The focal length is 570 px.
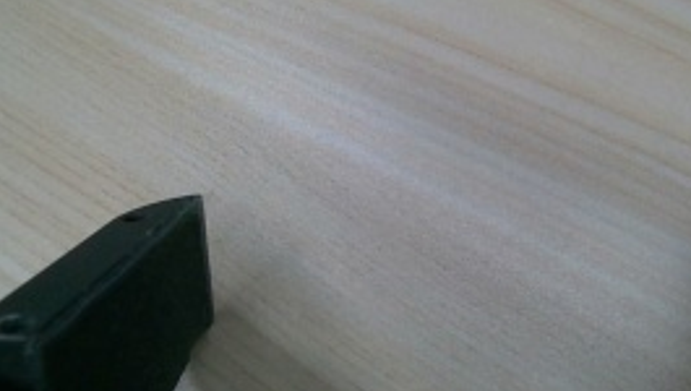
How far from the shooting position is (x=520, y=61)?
118 millimetres

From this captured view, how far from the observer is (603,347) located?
0.092 m

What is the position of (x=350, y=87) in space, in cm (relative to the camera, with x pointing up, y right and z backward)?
(2.3, 0.1, -12.1)

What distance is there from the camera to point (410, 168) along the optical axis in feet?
0.364

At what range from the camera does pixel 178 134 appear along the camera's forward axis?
121 mm

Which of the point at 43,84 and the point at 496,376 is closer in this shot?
the point at 496,376

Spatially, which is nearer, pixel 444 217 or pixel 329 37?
pixel 444 217

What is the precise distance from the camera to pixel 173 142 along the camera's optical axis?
120 mm

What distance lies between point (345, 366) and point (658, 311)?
0.055 metres

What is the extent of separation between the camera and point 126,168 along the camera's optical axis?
119 mm

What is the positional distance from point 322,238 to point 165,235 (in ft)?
0.122

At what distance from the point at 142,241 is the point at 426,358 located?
0.163 feet

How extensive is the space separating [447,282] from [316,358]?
26 millimetres

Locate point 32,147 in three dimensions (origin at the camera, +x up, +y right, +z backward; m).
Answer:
(0.010, -0.062, -0.123)

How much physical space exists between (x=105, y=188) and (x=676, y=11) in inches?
5.04

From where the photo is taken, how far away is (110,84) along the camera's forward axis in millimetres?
128

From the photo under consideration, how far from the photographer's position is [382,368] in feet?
0.314

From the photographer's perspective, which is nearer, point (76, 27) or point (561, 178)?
point (561, 178)

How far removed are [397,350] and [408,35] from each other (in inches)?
2.69

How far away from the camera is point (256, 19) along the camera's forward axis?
0.132 metres

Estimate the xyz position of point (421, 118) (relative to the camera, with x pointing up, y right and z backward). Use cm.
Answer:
(1.6, 1.6, -11.5)
